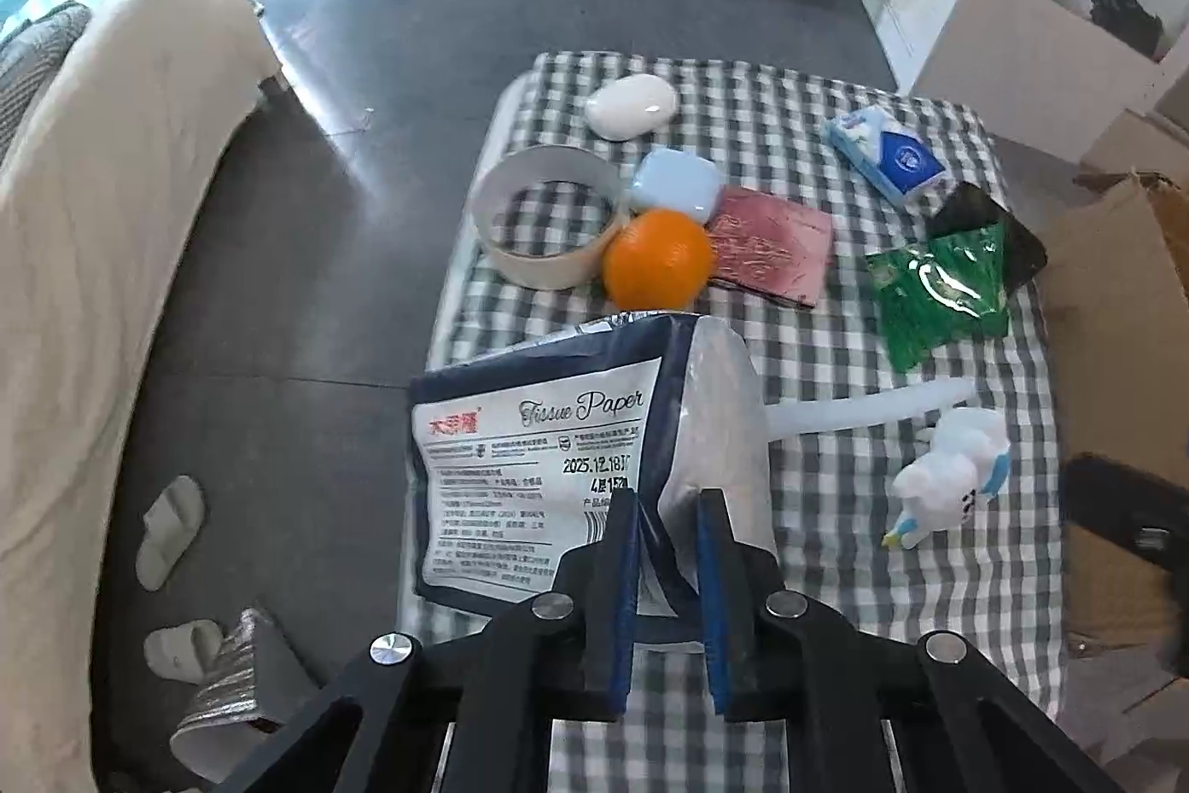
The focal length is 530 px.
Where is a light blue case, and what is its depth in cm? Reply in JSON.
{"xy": [679, 188], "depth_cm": 28.7}
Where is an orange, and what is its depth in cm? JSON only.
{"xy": [658, 260], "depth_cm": 24.4}
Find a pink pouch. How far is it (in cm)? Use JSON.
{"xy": [773, 250], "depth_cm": 28.2}
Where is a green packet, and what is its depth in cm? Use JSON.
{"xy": [935, 293], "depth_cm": 25.2}
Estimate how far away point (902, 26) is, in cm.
108.9
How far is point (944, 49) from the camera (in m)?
0.937
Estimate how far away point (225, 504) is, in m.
0.706
